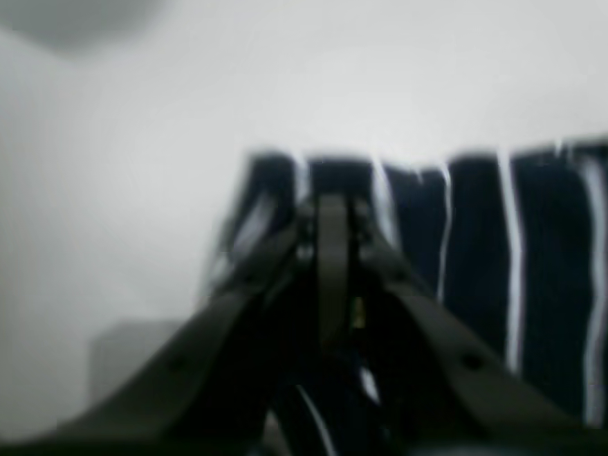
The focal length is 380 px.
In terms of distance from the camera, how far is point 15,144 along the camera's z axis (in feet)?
0.616

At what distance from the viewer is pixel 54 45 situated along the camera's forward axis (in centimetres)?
19.1

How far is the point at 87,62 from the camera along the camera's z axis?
0.624 ft

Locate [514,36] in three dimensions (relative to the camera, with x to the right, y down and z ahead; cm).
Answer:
(11.0, -10.0, 19.0)

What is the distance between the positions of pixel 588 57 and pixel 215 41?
0.632 feet

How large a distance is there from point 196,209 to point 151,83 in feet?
0.214

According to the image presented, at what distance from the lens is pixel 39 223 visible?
0.607 ft

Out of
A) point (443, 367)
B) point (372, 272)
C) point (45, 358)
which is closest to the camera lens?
point (443, 367)

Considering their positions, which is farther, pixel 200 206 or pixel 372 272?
pixel 200 206

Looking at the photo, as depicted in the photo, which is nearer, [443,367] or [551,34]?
[443,367]

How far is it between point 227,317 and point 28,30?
0.659 feet

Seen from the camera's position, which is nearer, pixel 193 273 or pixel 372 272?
pixel 372 272

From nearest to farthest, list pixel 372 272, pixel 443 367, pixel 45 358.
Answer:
pixel 443 367 < pixel 372 272 < pixel 45 358

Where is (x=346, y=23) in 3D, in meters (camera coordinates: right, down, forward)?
(0.022, -0.103, 0.192)

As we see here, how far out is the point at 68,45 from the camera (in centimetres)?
19.1

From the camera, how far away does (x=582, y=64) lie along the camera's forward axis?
188 millimetres

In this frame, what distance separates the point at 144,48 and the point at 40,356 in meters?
0.153

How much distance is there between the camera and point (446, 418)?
0.192ft

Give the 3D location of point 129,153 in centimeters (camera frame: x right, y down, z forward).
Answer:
(-8.3, -3.6, 18.8)

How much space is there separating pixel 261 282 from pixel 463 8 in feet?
0.622

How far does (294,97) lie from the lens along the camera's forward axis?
18.9cm

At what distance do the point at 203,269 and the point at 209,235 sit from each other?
0.016 metres

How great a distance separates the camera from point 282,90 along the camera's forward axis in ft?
0.622
